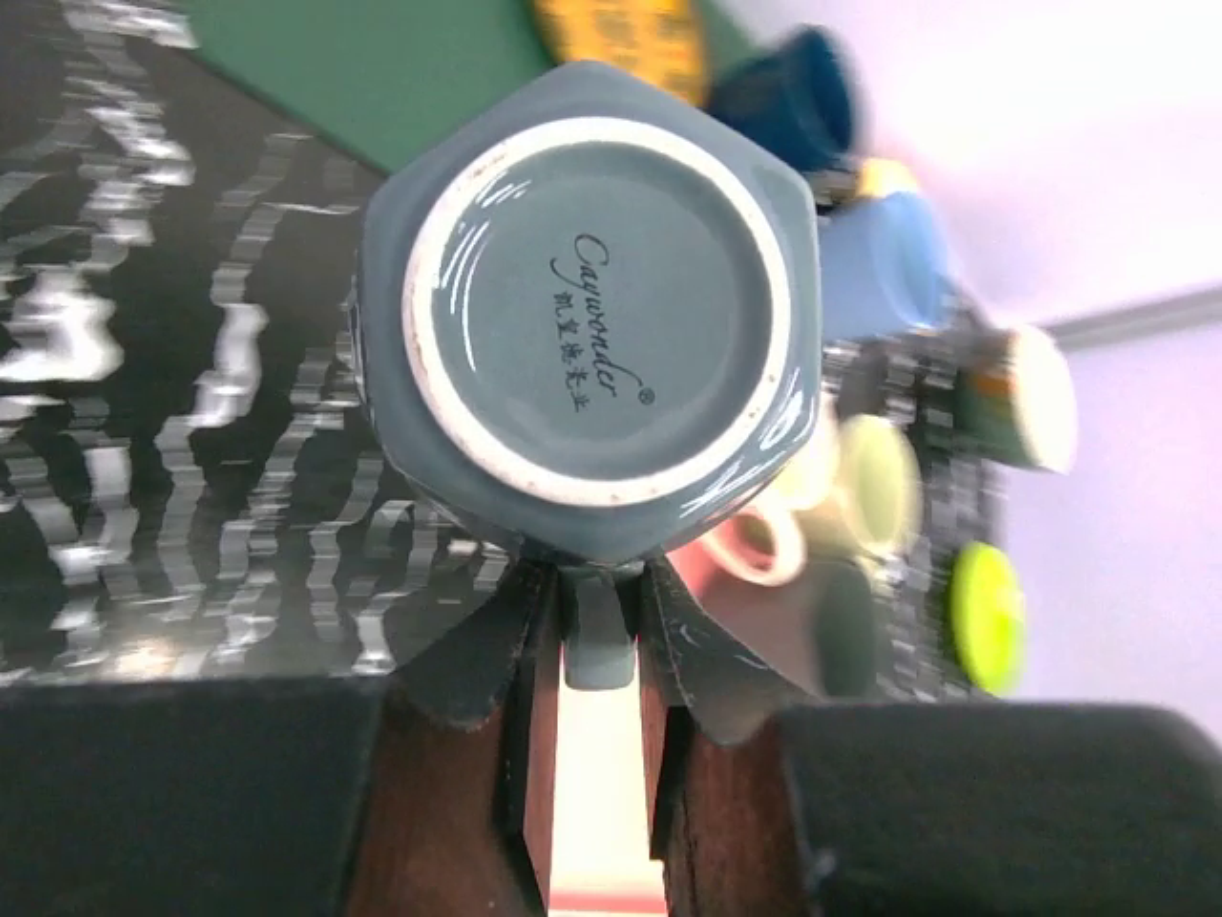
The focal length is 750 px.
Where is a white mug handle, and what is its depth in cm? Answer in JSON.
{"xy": [778, 568], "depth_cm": 39.8}
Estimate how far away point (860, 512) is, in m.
0.50
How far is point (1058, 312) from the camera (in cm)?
90.6
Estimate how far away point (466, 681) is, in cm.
7.9
